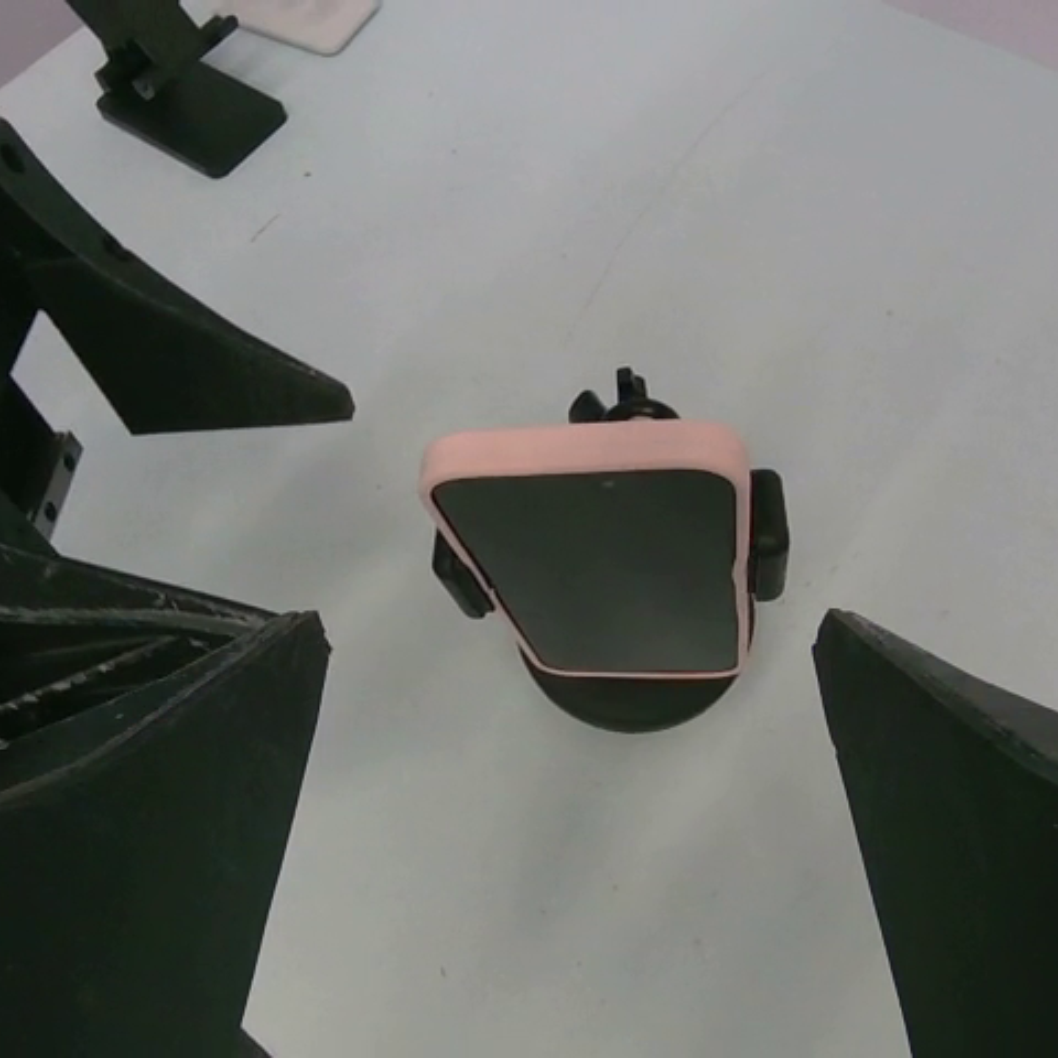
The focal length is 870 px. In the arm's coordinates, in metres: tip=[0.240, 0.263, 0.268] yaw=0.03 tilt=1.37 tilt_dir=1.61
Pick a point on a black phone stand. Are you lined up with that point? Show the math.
Black phone stand: pixel (631, 706)
Where the gripper would land if lowered vertically: (612, 841)
Error right in the image: about 0.010 m
Error up in the image: about 0.056 m
Image right, in the arm's axes = (cos(yaw), sin(yaw)) = (cos(0.03), sin(0.03)) = (1.000, 0.030)
Image up, in the arm's axes = (-sin(yaw), cos(yaw)) = (-0.030, 1.000)
Move = error right * image right + error up * image up = 0.010 * (1.000, 0.030) + 0.056 * (-0.030, 1.000) = (0.008, 0.056) m
New position = tip + move = (0.240, 0.263) + (0.008, 0.056) = (0.248, 0.319) m
Distance to move = sqrt(0.008^2 + 0.056^2) = 0.057 m
Lined up (within 0.02 m)? 0.057 >= 0.02, so no
